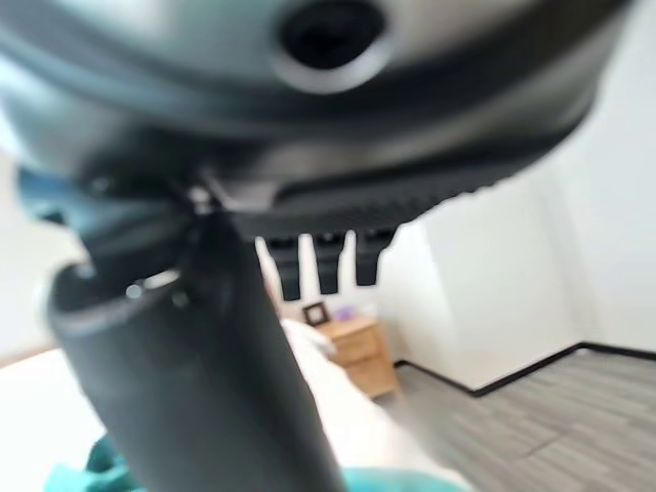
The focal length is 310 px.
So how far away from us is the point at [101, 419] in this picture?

The point at [101, 419] sits 7 cm from the camera.

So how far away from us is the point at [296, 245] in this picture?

The point at [296, 245] sits 13 cm from the camera.

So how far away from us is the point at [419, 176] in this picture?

The point at [419, 176] sits 6 cm from the camera.

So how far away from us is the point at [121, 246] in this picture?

The point at [121, 246] sits 6 cm from the camera.

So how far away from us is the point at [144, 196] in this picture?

The point at [144, 196] sits 6 cm from the camera.

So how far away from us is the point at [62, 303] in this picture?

The point at [62, 303] sits 6 cm from the camera.

